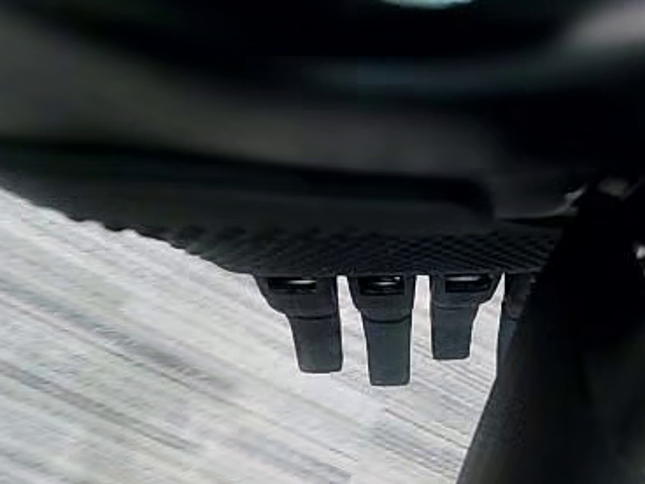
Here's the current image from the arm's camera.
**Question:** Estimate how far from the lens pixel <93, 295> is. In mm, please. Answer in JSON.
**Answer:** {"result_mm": 583}

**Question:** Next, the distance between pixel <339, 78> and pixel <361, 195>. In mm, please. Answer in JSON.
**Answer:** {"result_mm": 15}

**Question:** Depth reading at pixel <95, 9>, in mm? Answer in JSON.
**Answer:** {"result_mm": 57}

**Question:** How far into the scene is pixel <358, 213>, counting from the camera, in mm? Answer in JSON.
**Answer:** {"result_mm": 71}

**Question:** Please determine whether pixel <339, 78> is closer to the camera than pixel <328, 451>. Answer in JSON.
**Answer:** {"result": true}

